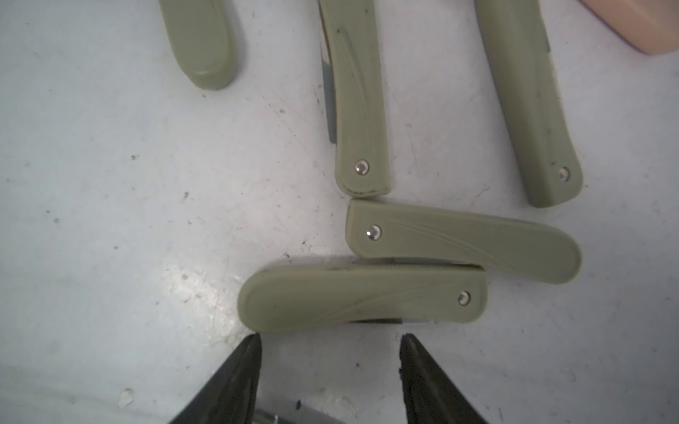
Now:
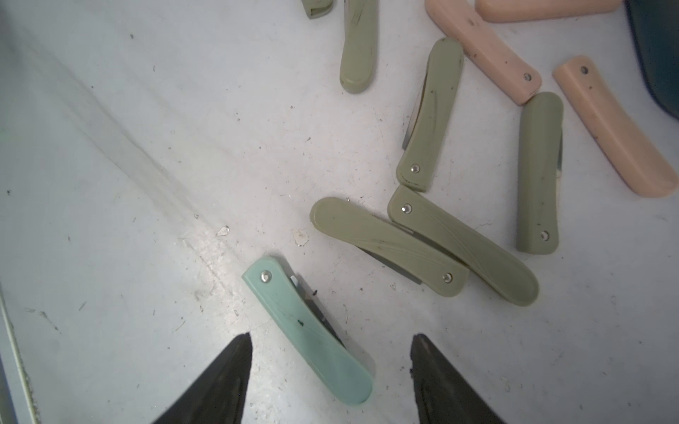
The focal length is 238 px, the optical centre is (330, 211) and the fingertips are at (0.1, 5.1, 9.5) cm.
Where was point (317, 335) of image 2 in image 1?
out of view
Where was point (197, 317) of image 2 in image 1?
out of view
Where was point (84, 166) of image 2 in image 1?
out of view
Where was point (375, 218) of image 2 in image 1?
[335, 271]
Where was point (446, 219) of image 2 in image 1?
[432, 220]
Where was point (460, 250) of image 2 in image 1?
[464, 252]
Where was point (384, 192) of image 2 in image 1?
[332, 217]
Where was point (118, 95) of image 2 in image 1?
out of view
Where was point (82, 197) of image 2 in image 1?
out of view
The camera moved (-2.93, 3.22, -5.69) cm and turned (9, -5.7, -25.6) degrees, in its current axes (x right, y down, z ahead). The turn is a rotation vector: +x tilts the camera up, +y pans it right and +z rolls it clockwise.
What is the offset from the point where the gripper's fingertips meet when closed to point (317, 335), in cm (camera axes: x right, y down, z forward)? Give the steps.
In image 1: out of view, so can't triangulate
Depth by eye ≈ 14.2 cm
Right of the camera ≈ -0.8 cm
Down from the camera ≈ 6.9 cm
From the fingertips = (right, down, depth) − fingertips = (-0.8, 6.9, 14.2) − (0.1, 5.1, 9.5) = (-0.9, 1.8, 4.7) cm
If I closed now, would that point be between the fingertips? no
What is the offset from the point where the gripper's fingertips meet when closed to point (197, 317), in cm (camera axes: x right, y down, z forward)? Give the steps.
In image 1: out of view, so can't triangulate
Depth by eye ≈ 14.5 cm
Right of the camera ≈ -8.1 cm
Down from the camera ≈ 6.0 cm
From the fingertips = (right, down, depth) − fingertips = (-8.1, 6.0, 14.5) − (0.1, 5.1, 9.5) = (-8.2, 0.9, 5.0) cm
If I closed now, would that point be between the fingertips? no
